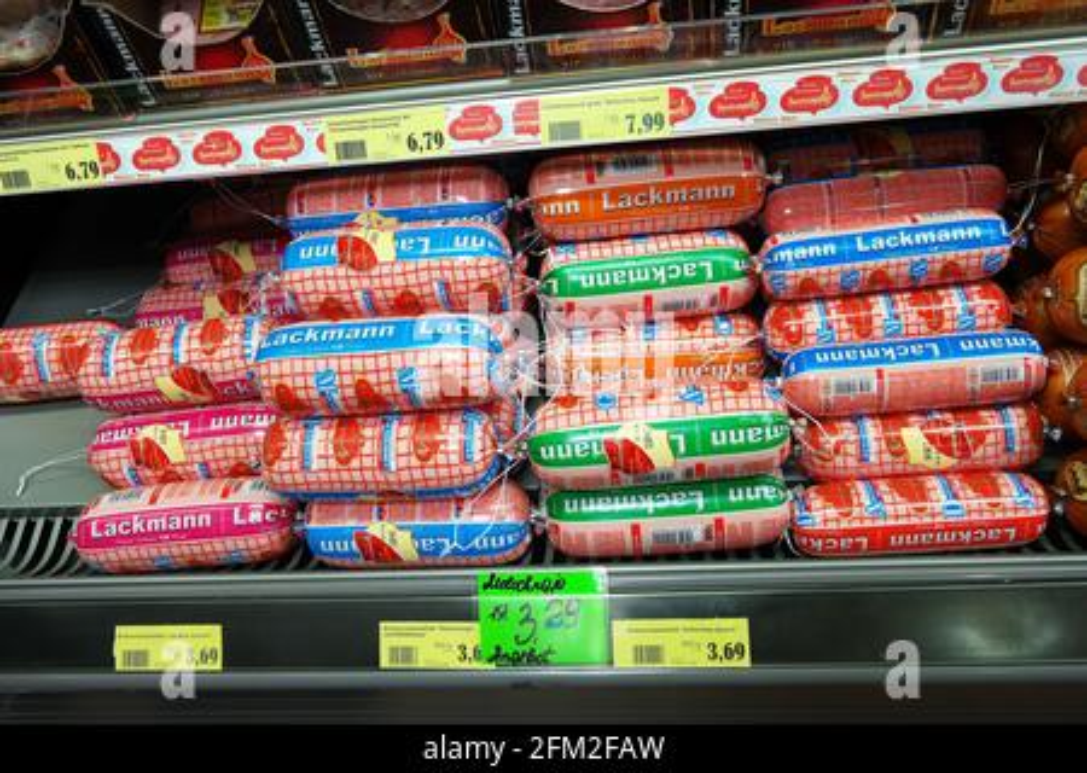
Let me check the distance from the red sausage package at pixel 914,373 to the spot at pixel 771,20. [millimetres] Leave out the unit.
=> 258
Let me check the distance from the packaged sausage at pixel 919,515 to the price tag strip at pixel 682,643. [millimetres] Leave out the unit.
=> 184
Let me check the distance from the spot at pixel 713,206 to the spot at pixel 660,469. [millimetres] Leave out the unit.
=> 215
Tell me the distance from the viewpoint to the red sausage package at pixel 914,373. [millimetres] Leave out the unit.
=> 727
How far is the packaged sausage at pixel 919,515 from me, looking through this camera? [millimetres] Leave out the unit.
=> 708
